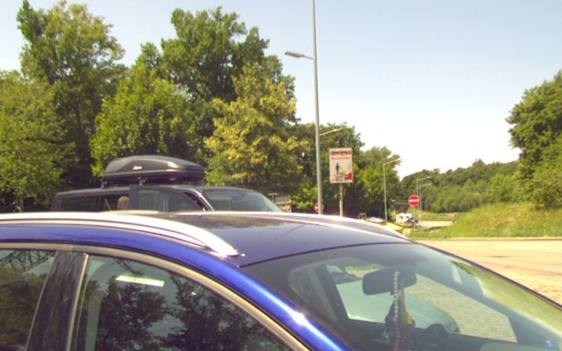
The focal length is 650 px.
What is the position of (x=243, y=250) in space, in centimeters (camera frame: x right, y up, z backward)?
(-16, -29, -256)

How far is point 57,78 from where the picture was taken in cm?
4600

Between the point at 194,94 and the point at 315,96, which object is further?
the point at 194,94

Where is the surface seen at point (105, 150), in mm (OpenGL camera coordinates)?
(-9426, 1330, -33932)

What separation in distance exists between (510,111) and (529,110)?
76.7 inches

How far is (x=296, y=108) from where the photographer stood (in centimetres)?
2439

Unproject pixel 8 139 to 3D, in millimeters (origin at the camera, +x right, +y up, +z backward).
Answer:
(-13465, 1753, -30965)

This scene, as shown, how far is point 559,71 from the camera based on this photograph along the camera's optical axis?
166ft

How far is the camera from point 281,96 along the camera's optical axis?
24.9m

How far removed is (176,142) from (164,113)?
1.70m

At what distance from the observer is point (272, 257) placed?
8.18 feet

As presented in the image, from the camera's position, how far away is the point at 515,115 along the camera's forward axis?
51.8m

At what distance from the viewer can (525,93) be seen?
54.2 meters

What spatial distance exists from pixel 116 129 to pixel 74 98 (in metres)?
11.4

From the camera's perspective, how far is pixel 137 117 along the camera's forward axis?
114 ft

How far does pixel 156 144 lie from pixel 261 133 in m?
11.6

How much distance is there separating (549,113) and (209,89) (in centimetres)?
3559

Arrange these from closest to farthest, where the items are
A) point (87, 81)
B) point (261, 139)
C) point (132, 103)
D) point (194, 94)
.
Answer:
point (261, 139)
point (132, 103)
point (87, 81)
point (194, 94)

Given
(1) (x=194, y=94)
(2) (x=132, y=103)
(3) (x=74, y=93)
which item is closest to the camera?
(2) (x=132, y=103)

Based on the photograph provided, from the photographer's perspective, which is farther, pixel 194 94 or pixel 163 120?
pixel 194 94

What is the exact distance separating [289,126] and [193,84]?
49.2 meters

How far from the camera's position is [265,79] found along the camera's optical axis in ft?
82.2
